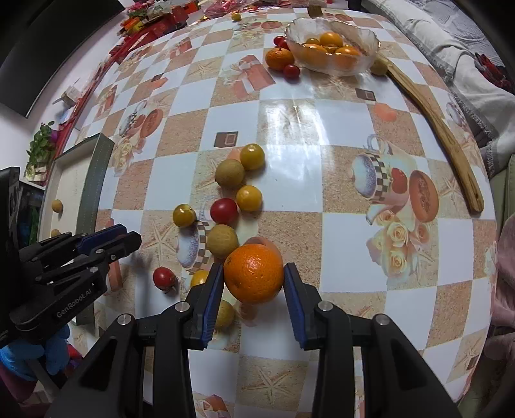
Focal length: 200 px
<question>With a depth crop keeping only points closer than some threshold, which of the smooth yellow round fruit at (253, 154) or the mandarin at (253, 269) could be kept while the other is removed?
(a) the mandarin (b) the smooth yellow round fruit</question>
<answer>(a)</answer>
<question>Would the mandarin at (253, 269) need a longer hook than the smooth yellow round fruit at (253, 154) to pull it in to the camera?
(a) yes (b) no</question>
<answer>(b)</answer>
